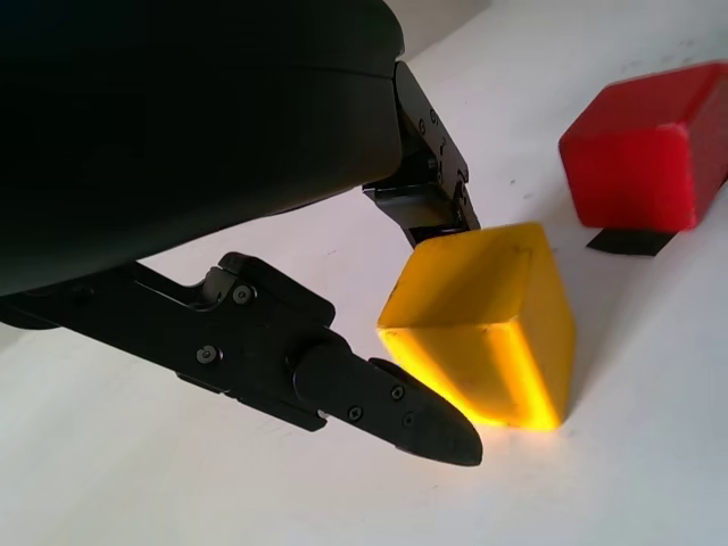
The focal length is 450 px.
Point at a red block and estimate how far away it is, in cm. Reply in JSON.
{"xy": [645, 150], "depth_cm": 15.6}
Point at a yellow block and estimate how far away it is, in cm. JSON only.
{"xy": [494, 369], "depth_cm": 12.9}
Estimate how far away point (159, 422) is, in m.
0.275
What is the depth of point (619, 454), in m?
0.129
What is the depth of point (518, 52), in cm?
44.3
